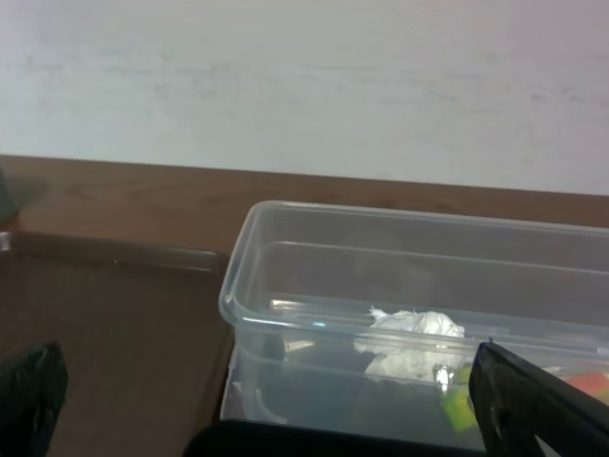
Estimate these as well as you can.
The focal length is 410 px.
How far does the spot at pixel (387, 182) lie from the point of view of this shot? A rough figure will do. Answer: The camera is separated from the spot at pixel (387, 182) by 61 centimetres.
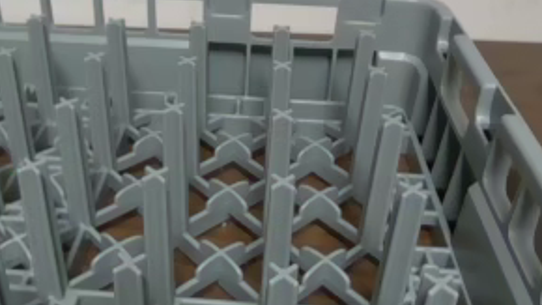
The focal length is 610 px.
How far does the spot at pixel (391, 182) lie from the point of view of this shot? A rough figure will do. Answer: The camera is separated from the spot at pixel (391, 182) by 31 centimetres.
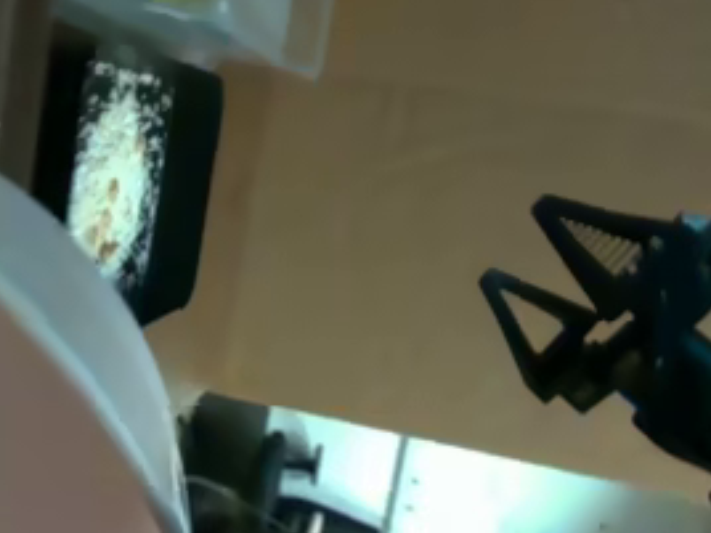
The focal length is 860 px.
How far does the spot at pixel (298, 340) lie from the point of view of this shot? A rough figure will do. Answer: The camera is separated from the spot at pixel (298, 340) by 108 centimetres.
